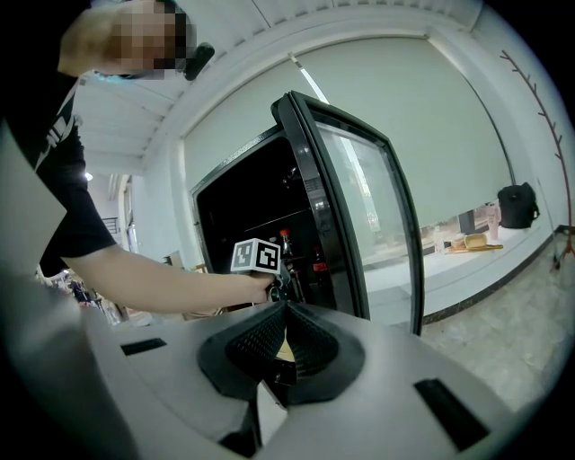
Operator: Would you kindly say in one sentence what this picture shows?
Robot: It is a wide-angle view from a gripper, showing a person's arm reaching towards an open black cabinet with a glass door in a bright room.
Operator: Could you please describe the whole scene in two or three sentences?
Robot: A person in a dark short-sleeved top is reaching an arm towards a black cabinet with an open glass door, with dark bottles inside it. A white cube with black square markers is near the person's hand, and part of the gripper fills the bottom of the view. To the right, a white ledge beneath pale green blinds holds a black bag and a few other items.
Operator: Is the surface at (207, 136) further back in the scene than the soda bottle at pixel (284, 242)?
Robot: Yep
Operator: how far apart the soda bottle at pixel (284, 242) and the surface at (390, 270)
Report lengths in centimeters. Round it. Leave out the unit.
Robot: 31
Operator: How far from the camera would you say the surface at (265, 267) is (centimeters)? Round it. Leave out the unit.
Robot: 26
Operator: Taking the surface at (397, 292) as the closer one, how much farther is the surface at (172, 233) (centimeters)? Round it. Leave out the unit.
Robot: 100
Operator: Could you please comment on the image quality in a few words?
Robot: Bright, slightly soft, with strong fisheye distortion.
